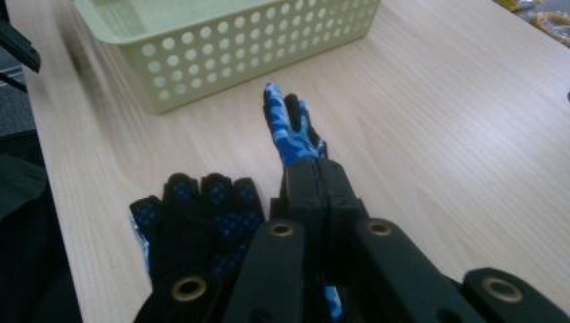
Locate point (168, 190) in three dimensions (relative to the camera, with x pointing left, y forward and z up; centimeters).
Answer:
(8.6, 21.8, -2.2)

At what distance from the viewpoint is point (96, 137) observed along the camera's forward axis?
9.80 inches

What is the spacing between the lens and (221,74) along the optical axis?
27.0 centimetres

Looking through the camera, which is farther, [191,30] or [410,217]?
[410,217]

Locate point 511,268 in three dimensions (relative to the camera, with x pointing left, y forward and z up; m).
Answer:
(-0.173, 0.221, -0.082)

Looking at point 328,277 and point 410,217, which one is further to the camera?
point 410,217

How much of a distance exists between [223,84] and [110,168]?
0.12m

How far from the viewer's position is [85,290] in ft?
0.61

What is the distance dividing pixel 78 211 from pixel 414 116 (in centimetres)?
30.8

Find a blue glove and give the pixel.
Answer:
[289, 127]

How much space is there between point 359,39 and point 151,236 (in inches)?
12.32

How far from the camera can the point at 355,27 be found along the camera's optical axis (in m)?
0.33

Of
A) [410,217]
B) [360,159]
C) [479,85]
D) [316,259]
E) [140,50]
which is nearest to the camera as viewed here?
[316,259]

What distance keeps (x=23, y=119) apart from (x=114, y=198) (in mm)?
1122

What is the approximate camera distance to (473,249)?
0.744 ft

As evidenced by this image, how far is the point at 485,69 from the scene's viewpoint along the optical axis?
34.9cm

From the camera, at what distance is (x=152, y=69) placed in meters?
0.22

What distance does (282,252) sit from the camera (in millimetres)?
62
